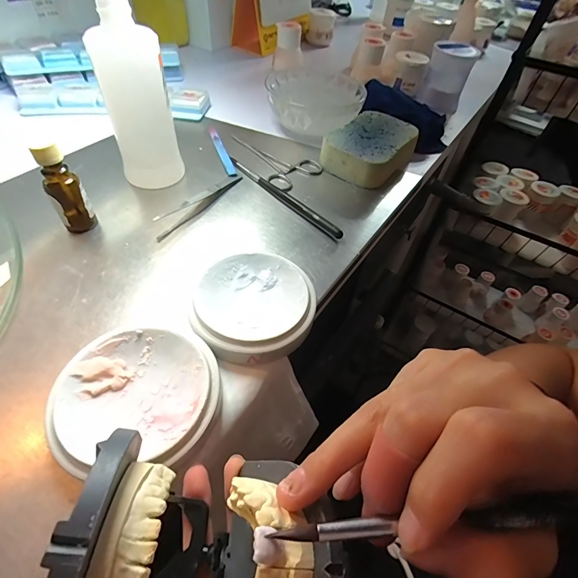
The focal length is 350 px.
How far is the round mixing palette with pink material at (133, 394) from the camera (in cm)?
20.4
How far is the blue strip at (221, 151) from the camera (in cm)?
40.3
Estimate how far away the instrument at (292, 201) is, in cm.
35.4
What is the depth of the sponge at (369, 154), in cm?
40.1
